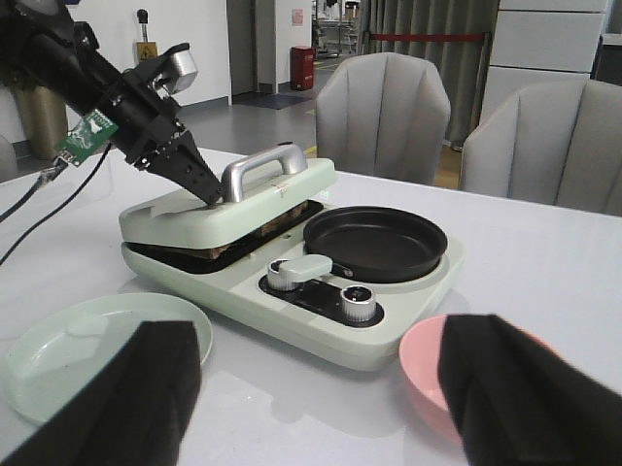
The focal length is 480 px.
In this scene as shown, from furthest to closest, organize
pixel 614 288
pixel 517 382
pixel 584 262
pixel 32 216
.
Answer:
1. pixel 32 216
2. pixel 584 262
3. pixel 614 288
4. pixel 517 382

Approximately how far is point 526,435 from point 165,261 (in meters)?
0.495

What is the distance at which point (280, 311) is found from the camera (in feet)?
1.457

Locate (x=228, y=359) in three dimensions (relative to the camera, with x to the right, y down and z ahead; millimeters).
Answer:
(-77, 134, 467)

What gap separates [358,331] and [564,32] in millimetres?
2925

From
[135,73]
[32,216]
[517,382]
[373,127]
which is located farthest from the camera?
[373,127]

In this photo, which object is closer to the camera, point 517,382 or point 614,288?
point 517,382

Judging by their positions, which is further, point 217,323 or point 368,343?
point 217,323

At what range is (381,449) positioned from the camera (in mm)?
378

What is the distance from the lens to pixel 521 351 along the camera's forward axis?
0.084 m

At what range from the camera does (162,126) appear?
431 mm

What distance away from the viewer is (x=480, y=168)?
1243mm

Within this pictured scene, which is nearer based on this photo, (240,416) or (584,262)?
(240,416)

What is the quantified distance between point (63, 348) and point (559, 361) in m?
0.498

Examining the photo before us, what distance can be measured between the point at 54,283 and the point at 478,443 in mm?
618

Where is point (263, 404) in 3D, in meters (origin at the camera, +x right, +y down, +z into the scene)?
(-0.039, 0.158, 0.417)

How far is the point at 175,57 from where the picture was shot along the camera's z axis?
1.466 ft

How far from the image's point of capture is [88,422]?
0.068m

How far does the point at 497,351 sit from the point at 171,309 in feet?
1.560

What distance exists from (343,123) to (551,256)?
121.6 centimetres

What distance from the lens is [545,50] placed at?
2801 mm

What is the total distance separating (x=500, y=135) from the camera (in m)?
1.242

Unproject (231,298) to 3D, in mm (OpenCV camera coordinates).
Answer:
(-76, 76, 473)
